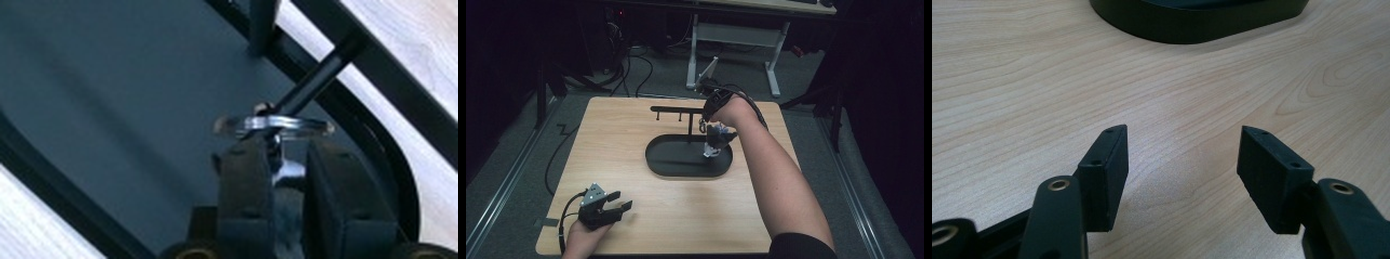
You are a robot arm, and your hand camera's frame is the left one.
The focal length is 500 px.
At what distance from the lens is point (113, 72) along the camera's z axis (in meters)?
0.296

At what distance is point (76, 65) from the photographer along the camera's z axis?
0.296 metres

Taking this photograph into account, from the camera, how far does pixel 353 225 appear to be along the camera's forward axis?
7.5 cm

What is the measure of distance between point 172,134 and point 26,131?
0.281 ft

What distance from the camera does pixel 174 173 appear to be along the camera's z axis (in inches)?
11.55

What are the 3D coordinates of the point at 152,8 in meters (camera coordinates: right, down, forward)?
(-0.045, -0.070, 0.298)

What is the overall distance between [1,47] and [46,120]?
50 mm

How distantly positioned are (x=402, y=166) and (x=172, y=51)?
5.89 inches

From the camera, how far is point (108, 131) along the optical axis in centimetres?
29.5

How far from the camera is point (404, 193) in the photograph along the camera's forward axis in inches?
11.44

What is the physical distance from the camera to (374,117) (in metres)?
0.289

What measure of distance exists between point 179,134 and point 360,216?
22.3 centimetres

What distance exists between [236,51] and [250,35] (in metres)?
0.026

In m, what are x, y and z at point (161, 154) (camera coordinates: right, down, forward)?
(-0.039, 0.015, 0.294)

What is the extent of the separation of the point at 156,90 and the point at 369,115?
4.93 inches

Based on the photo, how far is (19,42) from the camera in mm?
297

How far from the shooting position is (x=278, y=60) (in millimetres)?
295

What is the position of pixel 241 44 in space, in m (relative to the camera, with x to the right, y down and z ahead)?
(0.008, -0.049, 0.297)
